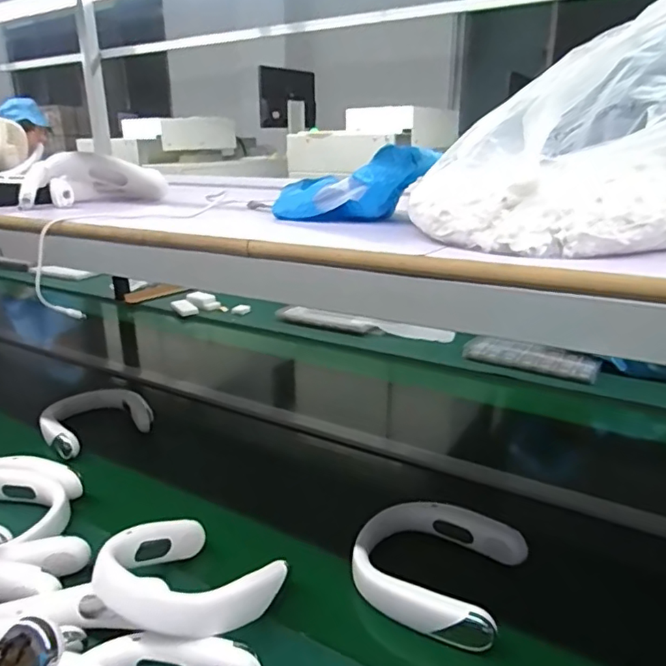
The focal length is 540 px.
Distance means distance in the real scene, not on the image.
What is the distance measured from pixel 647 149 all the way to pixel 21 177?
85.4 cm

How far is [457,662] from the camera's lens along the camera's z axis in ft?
2.185

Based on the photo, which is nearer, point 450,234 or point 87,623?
point 450,234

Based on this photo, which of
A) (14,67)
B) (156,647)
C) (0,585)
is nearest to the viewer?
(156,647)

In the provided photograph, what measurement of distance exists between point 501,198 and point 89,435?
3.647 feet

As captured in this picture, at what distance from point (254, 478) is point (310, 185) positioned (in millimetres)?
1644

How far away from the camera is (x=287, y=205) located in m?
0.677

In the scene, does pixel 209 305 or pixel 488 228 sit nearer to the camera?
pixel 488 228

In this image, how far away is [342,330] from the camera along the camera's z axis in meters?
1.771

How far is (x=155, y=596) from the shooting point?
1.927 ft

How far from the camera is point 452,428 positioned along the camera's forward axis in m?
2.579

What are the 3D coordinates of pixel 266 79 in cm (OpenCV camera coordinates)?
(-31.5, -120.2, 257.0)

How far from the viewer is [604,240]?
1.326 feet

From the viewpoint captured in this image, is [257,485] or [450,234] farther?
[257,485]

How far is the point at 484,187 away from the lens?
0.459 metres

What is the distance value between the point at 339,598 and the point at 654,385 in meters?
0.941

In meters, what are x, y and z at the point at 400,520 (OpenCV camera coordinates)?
(0.102, 0.285, 0.825)

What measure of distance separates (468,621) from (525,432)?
4.608 ft

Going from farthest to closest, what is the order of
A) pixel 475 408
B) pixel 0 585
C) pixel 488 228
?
pixel 475 408, pixel 0 585, pixel 488 228

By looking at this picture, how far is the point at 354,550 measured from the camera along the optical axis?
0.749 metres

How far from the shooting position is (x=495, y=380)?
1.521m

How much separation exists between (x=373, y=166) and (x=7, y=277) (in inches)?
98.18

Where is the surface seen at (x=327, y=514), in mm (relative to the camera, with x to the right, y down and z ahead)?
(-22, 685, 2042)
